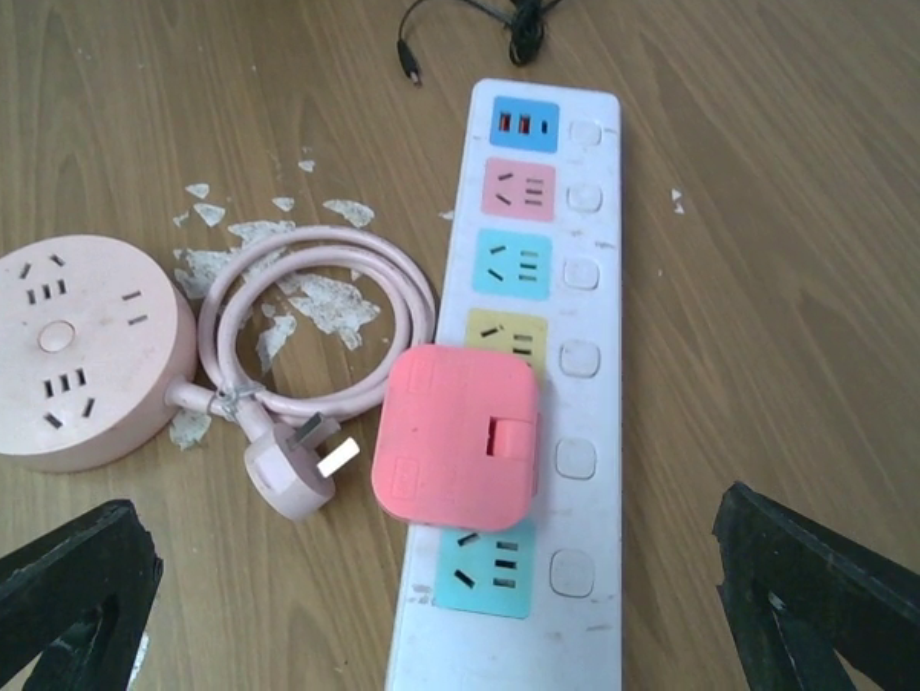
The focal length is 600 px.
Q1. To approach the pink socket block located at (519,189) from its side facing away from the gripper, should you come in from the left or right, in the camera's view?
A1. Right

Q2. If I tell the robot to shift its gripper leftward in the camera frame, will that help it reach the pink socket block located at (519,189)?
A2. No

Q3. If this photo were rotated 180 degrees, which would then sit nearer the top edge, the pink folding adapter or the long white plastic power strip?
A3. The long white plastic power strip

